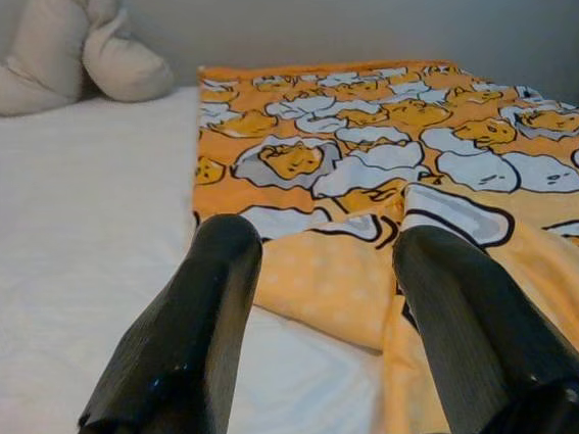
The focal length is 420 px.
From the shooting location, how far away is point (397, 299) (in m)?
0.33

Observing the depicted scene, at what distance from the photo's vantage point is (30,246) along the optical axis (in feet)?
1.64

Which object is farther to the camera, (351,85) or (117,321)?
(351,85)

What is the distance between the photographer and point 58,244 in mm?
498

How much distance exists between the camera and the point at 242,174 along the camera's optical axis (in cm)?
60.8

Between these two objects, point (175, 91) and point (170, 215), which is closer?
point (170, 215)

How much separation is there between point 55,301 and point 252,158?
1.109 feet

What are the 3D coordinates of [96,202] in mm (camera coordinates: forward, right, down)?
(587, -270, -20)

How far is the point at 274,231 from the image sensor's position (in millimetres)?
474

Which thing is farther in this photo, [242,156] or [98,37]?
[98,37]

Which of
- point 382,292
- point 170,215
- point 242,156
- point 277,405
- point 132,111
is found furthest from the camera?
point 132,111

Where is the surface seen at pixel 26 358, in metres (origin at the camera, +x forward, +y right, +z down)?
(0.351, -0.218, 0.117)

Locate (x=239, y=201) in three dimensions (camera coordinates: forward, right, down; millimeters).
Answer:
(536, -64, -19)

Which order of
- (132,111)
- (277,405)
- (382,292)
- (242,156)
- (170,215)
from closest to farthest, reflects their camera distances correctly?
(277,405) < (382,292) < (170,215) < (242,156) < (132,111)

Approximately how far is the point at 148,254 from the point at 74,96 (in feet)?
2.50

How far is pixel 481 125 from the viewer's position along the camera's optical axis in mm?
745

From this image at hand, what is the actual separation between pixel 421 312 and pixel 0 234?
57.9 centimetres

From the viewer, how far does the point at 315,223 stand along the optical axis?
46.6 cm

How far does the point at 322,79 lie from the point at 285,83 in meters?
0.10

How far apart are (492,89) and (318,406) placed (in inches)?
34.99

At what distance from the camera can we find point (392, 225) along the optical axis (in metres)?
0.41

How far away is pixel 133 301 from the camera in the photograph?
404 millimetres

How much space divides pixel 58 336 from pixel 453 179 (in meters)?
0.50
